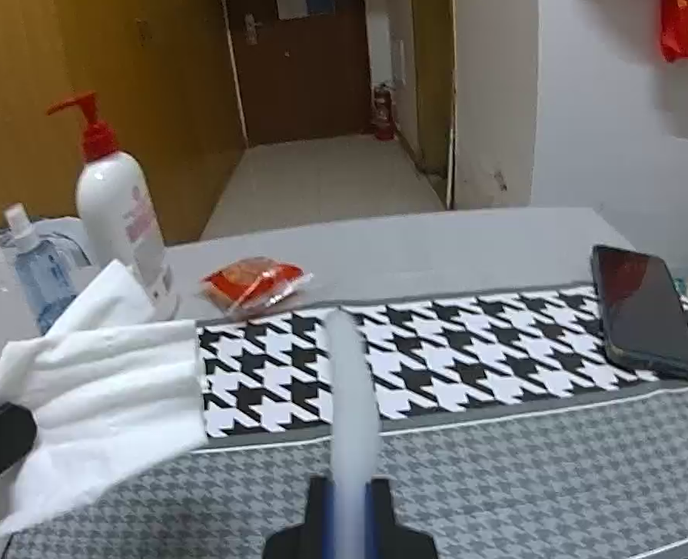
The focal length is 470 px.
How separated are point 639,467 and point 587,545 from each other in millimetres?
63

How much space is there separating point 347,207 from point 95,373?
7.761 feet

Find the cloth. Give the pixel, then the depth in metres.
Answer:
(540, 462), 0.226 metres

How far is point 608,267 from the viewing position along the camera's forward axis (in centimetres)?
36.7

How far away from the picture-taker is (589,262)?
1.306ft

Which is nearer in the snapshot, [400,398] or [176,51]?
[400,398]

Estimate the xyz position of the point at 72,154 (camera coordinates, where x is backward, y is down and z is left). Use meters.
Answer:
(-1.237, -0.416, 0.814)

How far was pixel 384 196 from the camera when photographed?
2573 millimetres

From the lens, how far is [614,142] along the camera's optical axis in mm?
1179

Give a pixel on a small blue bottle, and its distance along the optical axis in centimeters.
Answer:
(40, 277), 35.9 centimeters

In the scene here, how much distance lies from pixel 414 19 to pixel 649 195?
1726 mm

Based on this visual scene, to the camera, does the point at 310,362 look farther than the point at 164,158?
No

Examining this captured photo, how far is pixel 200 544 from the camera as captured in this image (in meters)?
0.20

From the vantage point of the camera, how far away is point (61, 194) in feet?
4.26

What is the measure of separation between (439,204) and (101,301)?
239.7 cm

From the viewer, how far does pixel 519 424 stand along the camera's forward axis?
25.0 cm

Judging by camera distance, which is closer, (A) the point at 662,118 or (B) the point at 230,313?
(B) the point at 230,313

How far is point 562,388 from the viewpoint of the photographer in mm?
270

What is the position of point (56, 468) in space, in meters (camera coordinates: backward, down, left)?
(-0.120, 0.056, 0.092)
